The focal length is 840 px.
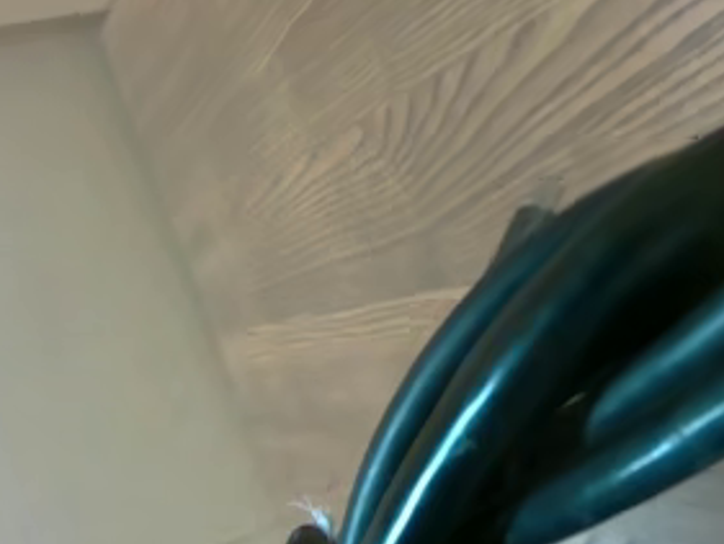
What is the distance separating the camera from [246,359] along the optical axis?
923 millimetres

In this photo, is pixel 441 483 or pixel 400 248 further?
pixel 400 248

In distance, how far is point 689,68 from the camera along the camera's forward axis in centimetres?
33.8

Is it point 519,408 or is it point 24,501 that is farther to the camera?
point 24,501

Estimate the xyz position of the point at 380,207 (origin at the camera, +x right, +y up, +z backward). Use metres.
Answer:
(0.013, 0.044, -0.579)

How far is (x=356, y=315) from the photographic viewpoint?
2.178ft

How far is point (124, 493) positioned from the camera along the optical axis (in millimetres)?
929

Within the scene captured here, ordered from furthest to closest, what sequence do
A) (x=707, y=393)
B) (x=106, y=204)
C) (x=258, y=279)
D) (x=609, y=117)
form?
(x=106, y=204), (x=258, y=279), (x=609, y=117), (x=707, y=393)

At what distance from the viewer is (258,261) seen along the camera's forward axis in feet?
2.601

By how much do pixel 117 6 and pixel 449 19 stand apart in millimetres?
552

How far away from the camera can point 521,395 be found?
7.6 cm

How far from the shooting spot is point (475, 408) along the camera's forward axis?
0.250 ft

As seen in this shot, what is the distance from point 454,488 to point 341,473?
744 mm

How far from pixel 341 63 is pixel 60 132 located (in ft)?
1.668

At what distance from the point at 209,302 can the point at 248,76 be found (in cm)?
34.7

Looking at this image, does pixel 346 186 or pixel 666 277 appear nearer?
pixel 666 277

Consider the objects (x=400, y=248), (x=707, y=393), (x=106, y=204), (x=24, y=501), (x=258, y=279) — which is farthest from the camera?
(x=106, y=204)

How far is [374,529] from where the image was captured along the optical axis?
78mm

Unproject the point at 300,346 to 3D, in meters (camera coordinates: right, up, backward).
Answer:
(-0.056, -0.069, -0.781)

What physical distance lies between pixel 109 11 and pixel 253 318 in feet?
1.227

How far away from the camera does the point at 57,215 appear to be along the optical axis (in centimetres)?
93.8

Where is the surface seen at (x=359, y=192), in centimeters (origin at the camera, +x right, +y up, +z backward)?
(-0.1, 5.7, -59.7)

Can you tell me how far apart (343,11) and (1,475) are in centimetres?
62.1
